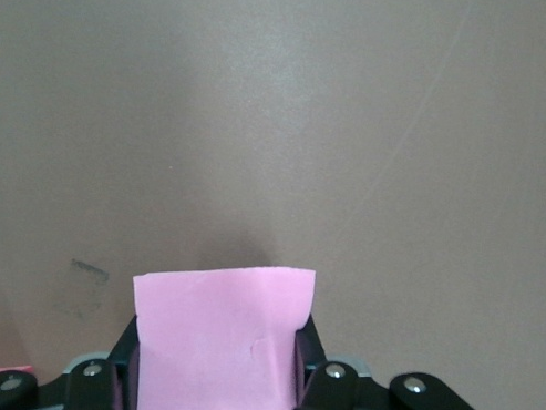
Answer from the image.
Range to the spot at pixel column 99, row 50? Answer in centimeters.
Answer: approx. 23.1 cm
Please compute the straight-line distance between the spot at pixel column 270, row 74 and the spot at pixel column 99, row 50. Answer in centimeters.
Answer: approx. 9.7 cm
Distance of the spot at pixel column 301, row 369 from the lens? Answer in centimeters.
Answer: approx. 13.0 cm
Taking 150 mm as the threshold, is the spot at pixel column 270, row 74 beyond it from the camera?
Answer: yes
